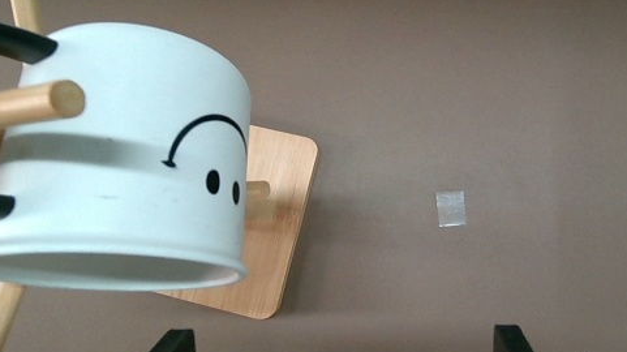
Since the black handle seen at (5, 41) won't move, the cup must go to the left in the image to meet it.
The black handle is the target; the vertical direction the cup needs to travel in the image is up.
